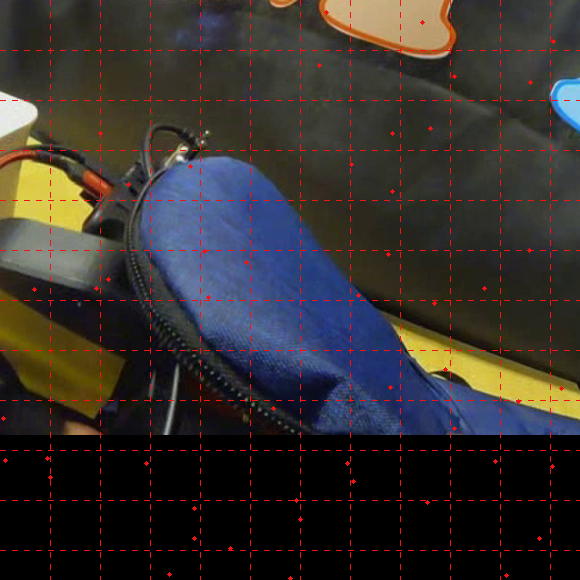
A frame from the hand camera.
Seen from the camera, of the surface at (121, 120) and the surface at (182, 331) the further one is the surface at (121, 120).
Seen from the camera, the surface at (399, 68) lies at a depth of 45.5 centimeters.
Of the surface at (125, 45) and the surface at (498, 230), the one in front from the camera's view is the surface at (498, 230).
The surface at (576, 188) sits 43.0 centimeters from the camera.
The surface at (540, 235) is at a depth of 46.3 centimeters.
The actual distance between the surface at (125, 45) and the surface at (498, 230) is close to 57.0 centimeters.
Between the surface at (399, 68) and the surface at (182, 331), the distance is 43.2 centimeters.
